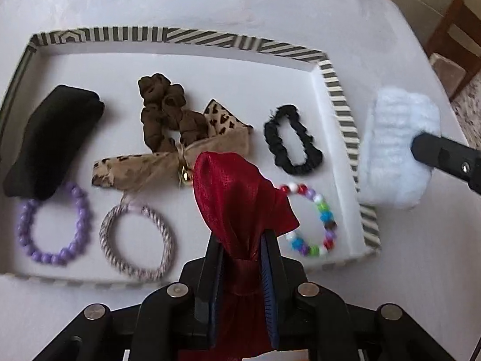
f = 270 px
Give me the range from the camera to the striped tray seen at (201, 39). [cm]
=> 25.3
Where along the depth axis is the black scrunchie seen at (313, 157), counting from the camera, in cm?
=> 25.0
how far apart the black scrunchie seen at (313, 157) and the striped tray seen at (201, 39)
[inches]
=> 6.4
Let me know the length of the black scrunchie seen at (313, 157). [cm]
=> 6.6
